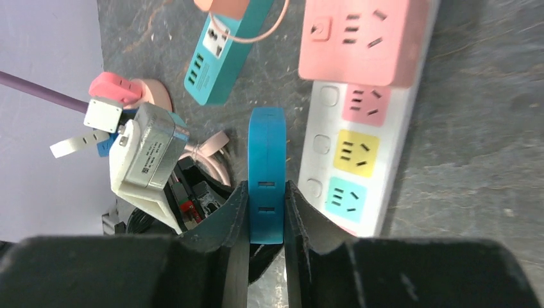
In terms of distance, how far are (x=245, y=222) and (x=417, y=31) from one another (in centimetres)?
14.0

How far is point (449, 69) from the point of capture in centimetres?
20.3

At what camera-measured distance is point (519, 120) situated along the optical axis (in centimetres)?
18.4

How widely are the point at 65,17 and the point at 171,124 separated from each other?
0.58m

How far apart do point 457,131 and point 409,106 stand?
0.135 feet

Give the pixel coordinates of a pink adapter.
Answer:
(359, 38)

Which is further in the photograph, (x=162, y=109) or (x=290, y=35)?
(x=290, y=35)

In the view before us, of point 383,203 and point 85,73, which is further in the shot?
point 85,73

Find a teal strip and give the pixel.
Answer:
(221, 58)

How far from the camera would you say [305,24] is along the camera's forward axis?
6.66 inches

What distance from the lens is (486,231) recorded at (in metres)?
0.20

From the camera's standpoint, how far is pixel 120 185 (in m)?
0.16

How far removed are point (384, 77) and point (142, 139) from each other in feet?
0.45

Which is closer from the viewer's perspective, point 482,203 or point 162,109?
point 162,109

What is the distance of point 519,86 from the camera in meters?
0.18

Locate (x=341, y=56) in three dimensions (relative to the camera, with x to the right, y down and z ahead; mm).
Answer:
(41, -57, 160)

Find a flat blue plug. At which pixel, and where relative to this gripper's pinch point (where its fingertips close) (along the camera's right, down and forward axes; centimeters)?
[266, 160], offset (0.0, -1.4, -2.7)

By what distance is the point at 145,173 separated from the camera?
0.535 feet

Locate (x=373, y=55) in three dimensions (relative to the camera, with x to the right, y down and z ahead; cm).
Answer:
(5.6, -5.4, 15.0)

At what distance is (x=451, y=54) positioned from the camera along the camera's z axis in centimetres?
20.1
